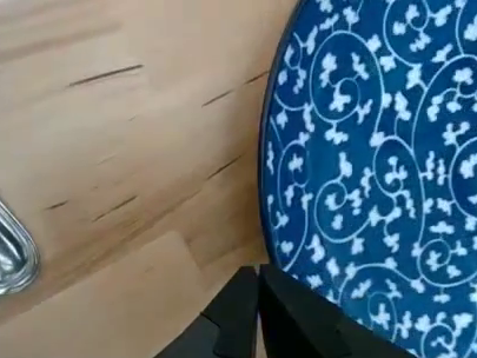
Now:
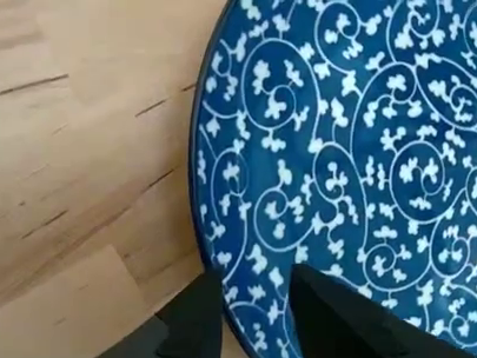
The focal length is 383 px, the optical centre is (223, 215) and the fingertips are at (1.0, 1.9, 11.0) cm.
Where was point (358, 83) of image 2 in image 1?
[423, 76]
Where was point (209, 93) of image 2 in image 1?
[280, 86]
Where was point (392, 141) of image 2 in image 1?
[455, 136]
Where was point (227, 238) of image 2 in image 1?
[290, 228]
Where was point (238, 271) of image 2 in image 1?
[298, 260]
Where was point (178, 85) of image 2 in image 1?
[243, 77]
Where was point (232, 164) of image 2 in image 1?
[297, 156]
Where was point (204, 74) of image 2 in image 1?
[276, 67]
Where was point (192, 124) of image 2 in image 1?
[263, 116]
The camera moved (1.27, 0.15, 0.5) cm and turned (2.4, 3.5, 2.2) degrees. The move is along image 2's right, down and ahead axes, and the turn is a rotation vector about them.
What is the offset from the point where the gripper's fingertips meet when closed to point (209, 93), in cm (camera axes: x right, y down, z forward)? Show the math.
Same point in image 1: (280, 86)
Lens distortion: small
With the camera's turn undone = (280, 86) rotated by (-2.4, -3.5, -2.2) degrees = (251, 103)
Shift in x = 251 - 209 = 42 px
Pixels from centre = 251 - 223 = 28 px
Depth = (focal length · move right - pixels from centre · move ahead) / shift = (383 · 1.27 - 28 · 0.5) / 42 = (486.41 - 14) / 42 = 472.41 / 42 = 11.2 cm
Right of the camera = (x - centre x) · depth / focal length = (209 - 223) · 11.2 / 383 = -0.4 cm
Down from the camera = (y - centre y) · depth / focal length = (93 - 215) · 11.2 / 383 = -3.6 cm
Offset = (right, down, depth) - fingertips = (-0.4, -3.6, 11.2) - (1.0, 1.9, 11.0) = (-1.4, -5.5, 0.2) cm
Between the fingers? no
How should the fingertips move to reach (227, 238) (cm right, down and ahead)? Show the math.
Same point in image 1: (290, 228)
Lens distortion: small
With the camera's turn undone = (290, 228) rotated by (-2.4, -3.5, -2.2) degrees = (267, 242)
Shift in x = 267 - 227 = 40 px
Pixels from centre = 267 - 223 = 44 px
Depth = (focal length · move right - pixels from centre · move ahead) / shift = (383 · 1.27 - 44 · 0.5) / 40 = (486.41 - 22) / 40 = 464.41 / 40 = 11.6 cm
Right of the camera = (x - centre x) · depth / focal length = (227 - 223) · 11.6 / 383 = 0.1 cm
Down from the camera = (y - centre y) · depth / focal length = (238 - 215) · 11.6 / 383 = 0.7 cm
Offset = (right, down, depth) - fingertips = (0.1, 0.7, 11.6) - (1.0, 1.9, 11.0) = (-0.9, -1.2, 0.6) cm
Between the fingers? maybe
